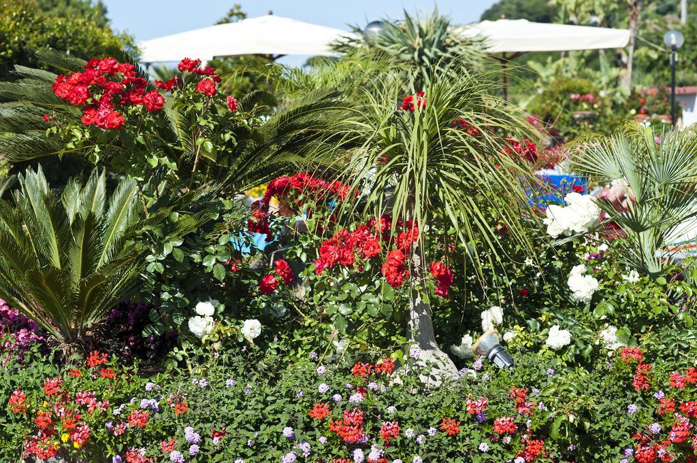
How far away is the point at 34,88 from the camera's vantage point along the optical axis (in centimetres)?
439

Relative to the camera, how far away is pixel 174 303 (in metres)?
3.70

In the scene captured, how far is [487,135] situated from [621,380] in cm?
123

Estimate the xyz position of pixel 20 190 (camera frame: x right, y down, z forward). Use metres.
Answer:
(-2.30, -0.29, 5.33)

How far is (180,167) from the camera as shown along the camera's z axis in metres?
4.42

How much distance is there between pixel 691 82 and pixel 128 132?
35.1 meters

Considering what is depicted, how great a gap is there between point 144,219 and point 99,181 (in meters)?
0.61

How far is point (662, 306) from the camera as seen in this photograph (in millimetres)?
3654

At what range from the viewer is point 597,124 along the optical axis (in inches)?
551

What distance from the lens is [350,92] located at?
16.6 feet

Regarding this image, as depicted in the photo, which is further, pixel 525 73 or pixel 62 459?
pixel 525 73

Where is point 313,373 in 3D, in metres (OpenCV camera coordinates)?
(-0.15, 0.61, 3.28)

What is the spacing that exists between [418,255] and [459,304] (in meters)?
0.51

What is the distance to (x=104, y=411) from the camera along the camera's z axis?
10.1ft

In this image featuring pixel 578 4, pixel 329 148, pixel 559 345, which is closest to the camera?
pixel 559 345

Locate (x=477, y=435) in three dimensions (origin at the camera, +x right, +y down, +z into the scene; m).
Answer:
(0.50, 0.79, 2.95)

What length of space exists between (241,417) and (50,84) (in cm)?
261

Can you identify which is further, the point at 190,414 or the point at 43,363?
the point at 43,363

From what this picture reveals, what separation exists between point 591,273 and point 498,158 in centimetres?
85

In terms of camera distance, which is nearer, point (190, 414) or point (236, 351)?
point (190, 414)

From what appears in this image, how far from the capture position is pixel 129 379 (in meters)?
3.47

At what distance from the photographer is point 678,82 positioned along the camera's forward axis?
113 ft

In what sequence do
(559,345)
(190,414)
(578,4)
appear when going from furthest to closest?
(578,4)
(559,345)
(190,414)
